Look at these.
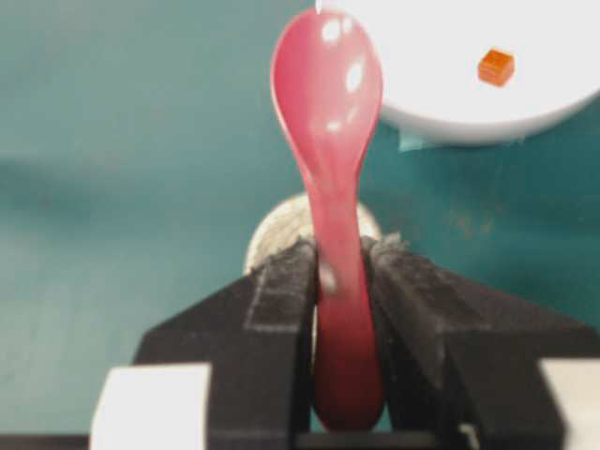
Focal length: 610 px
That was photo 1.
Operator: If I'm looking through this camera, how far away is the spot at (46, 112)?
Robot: About 393 mm from the camera.
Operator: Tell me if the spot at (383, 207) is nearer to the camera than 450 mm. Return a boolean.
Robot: True
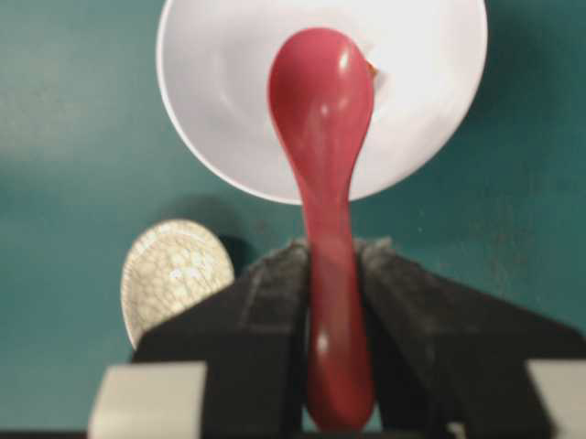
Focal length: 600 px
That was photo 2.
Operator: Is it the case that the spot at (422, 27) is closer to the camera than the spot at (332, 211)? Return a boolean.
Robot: False
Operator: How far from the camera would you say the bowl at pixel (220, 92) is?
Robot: Its depth is about 317 mm.
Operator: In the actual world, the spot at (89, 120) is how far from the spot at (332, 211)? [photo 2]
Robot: It comes to 256 mm.
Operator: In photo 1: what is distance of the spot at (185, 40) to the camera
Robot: The depth is 408 mm.
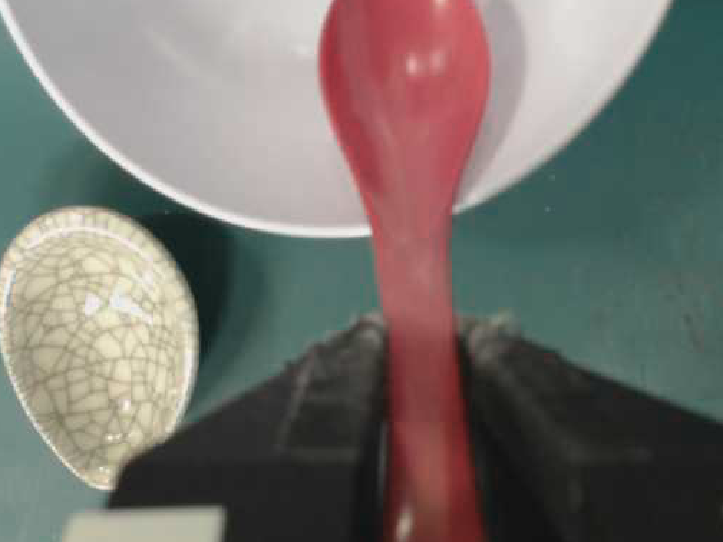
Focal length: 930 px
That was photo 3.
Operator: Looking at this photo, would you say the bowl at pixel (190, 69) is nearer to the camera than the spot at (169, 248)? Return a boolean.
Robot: True
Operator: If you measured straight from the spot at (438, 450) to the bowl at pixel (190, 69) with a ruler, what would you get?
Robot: Looks like 134 mm.
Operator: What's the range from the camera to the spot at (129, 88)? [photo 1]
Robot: Its depth is about 392 mm.
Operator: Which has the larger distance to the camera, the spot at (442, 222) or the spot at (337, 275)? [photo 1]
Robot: I'd go with the spot at (442, 222).
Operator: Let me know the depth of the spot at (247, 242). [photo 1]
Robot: Depth: 319 mm.
